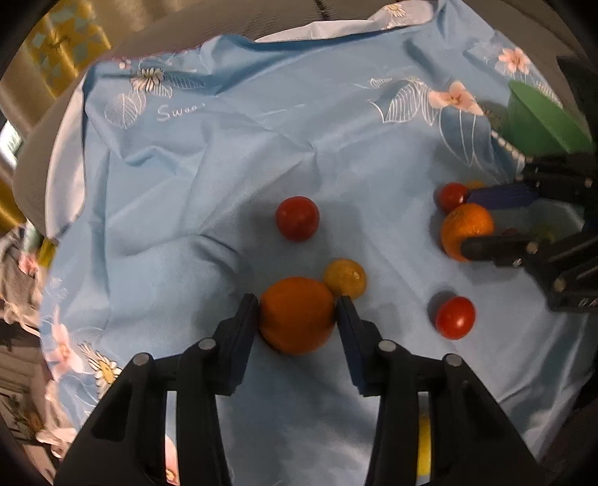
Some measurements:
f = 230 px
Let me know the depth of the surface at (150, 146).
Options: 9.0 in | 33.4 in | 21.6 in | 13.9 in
9.0 in
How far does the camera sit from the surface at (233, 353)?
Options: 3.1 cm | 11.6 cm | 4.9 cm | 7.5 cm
7.5 cm
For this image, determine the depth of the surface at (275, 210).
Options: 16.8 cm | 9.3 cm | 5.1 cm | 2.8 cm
16.8 cm
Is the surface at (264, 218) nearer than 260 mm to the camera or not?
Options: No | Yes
Yes
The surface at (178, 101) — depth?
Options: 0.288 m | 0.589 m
0.288 m
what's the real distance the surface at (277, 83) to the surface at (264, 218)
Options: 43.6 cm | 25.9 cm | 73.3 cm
25.9 cm
